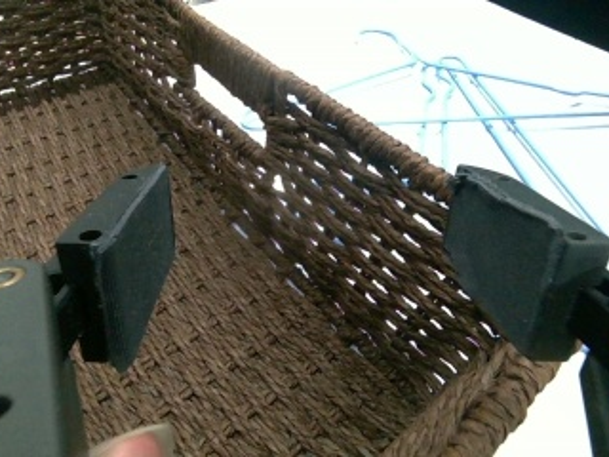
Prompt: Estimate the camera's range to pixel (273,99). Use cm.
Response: Roughly 19.9 centimeters.

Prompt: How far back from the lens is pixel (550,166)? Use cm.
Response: Roughly 36.2 centimeters.

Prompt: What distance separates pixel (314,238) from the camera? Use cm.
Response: Roughly 21.3 centimeters.

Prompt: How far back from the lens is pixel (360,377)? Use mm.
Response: Roughly 212 millimeters.

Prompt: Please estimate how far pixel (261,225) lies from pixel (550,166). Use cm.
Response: Roughly 26.5 centimeters.

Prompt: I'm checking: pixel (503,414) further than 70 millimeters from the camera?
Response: Yes.

